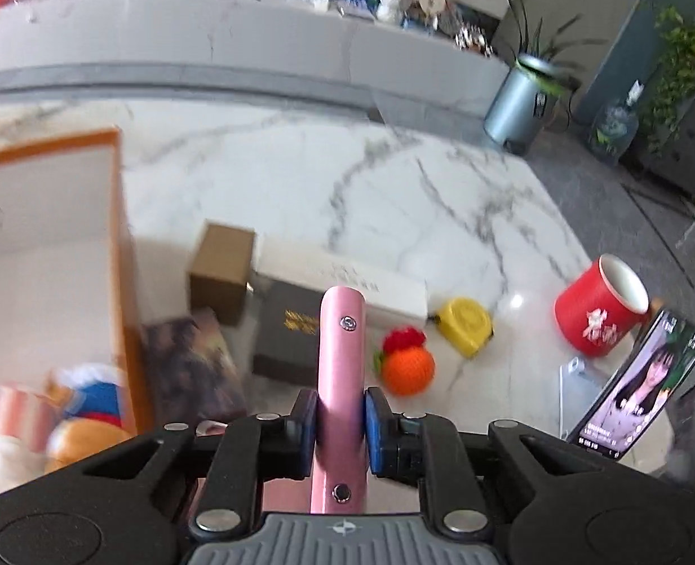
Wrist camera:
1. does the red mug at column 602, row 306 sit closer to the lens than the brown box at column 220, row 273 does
Nope.
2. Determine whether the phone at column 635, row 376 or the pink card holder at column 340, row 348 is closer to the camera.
The pink card holder is in front.
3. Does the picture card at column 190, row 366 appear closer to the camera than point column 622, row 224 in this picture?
Yep.
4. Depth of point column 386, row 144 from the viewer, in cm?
Around 58.9 cm.
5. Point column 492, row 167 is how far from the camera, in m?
I'd estimate 0.646 m.
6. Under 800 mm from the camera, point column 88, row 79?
Nope.
